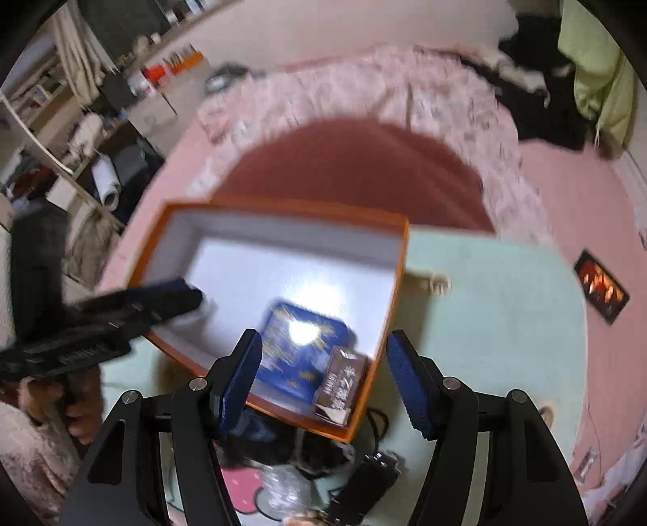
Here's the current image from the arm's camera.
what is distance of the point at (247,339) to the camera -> 9.6cm
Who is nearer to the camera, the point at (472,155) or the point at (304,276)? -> the point at (304,276)
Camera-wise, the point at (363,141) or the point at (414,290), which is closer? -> the point at (414,290)
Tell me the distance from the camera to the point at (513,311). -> 14.2cm
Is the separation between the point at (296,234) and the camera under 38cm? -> yes
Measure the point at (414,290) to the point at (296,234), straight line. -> 10.1cm
